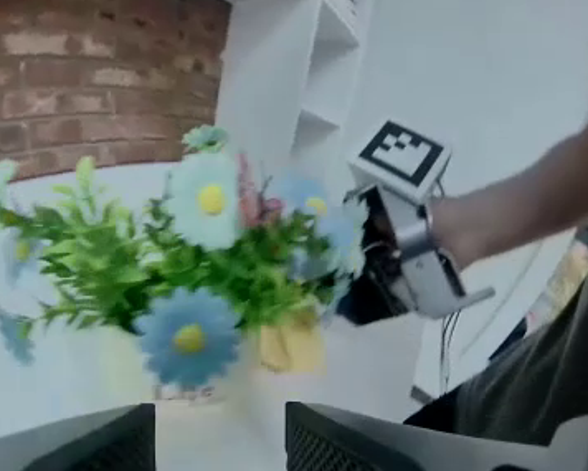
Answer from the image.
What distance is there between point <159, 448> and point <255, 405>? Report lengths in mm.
The distance is about 83 millimeters.
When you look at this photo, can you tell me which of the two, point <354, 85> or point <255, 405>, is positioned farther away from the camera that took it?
I think point <354, 85>.
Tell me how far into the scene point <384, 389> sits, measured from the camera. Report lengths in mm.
I'd say 231 millimeters.
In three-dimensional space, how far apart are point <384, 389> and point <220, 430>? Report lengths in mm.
Roughly 172 millimeters.
